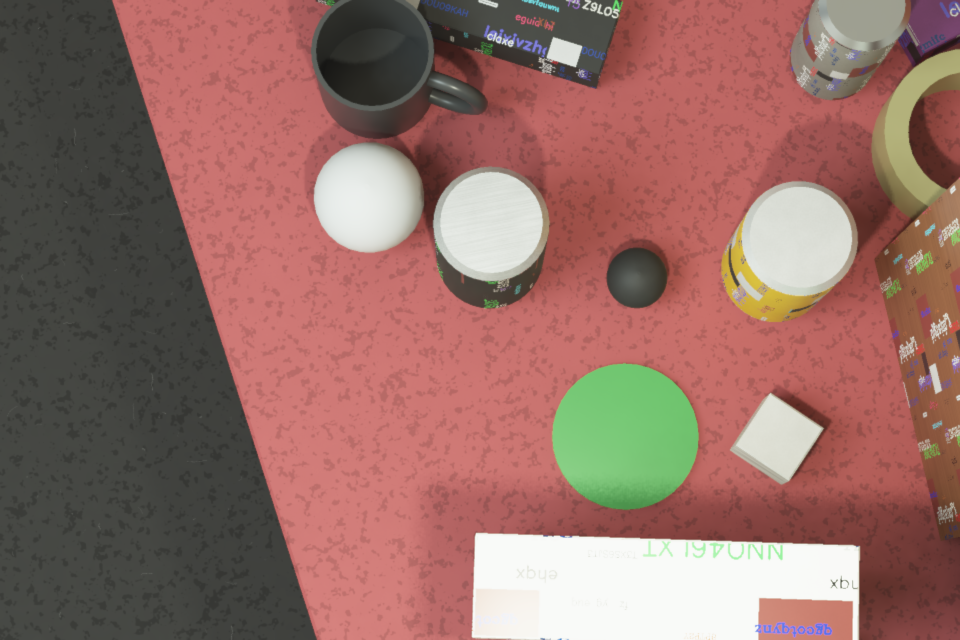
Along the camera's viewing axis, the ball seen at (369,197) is 1.4 m out.
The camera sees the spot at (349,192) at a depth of 1.4 m.
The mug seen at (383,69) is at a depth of 1.5 m.
